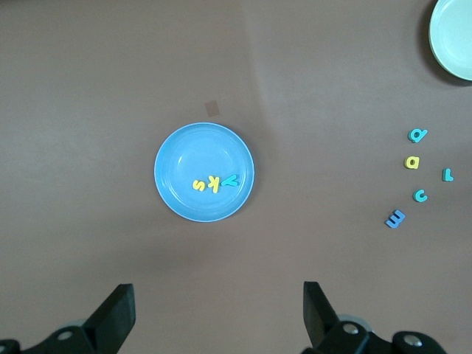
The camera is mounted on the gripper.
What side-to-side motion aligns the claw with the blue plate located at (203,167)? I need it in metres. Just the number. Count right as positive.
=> -0.061
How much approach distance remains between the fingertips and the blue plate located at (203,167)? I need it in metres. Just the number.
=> 0.428
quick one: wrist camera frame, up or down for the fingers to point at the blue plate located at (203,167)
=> up
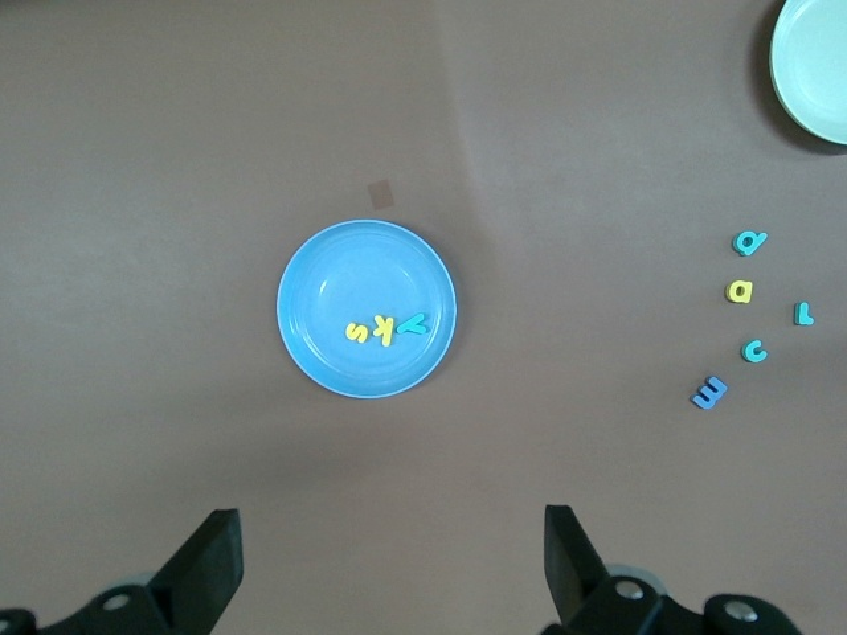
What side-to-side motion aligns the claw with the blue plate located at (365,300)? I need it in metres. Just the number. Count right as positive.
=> -0.061
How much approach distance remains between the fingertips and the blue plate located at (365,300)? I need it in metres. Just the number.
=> 0.428
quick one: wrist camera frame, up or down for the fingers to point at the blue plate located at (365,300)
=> up
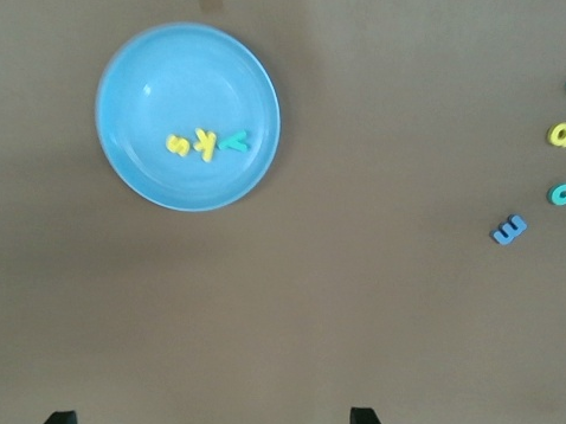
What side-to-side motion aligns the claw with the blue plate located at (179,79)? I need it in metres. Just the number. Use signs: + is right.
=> -0.063
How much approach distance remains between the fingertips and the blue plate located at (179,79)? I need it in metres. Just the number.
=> 0.358
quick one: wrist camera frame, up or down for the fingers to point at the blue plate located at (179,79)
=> up
